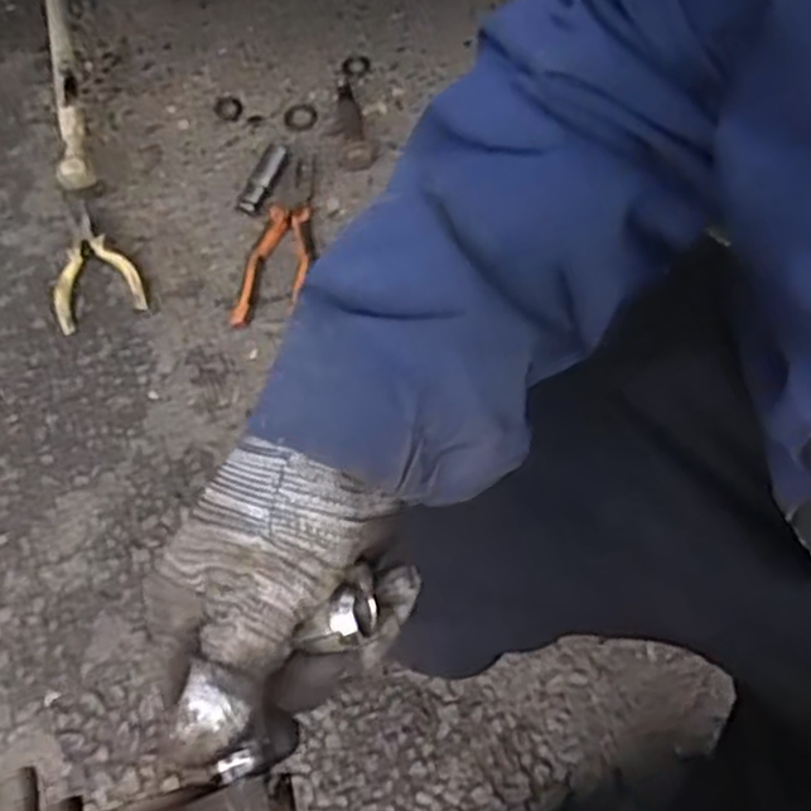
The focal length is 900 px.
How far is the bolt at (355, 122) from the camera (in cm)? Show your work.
Edges: (342, 84), (362, 169)
True size parallel to the image plane ≈ 9.2 cm
Size in pixels = √((362 - 342)² + (169 - 84)²) = 87 px
Distance from the camera = focal length · true size / size in pixels = 900 · 9.2 / 87 = 95.2 cm
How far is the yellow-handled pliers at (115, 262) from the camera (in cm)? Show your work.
Edges: (78, 198), (77, 330)
True size parallel to the image plane ≈ 12.9 cm
Size in pixels = √((78 - 77)² + (330 - 198)²) = 132 px
Distance from the camera = focal length · true size / size in pixels = 900 · 12.9 / 132 = 88.0 cm
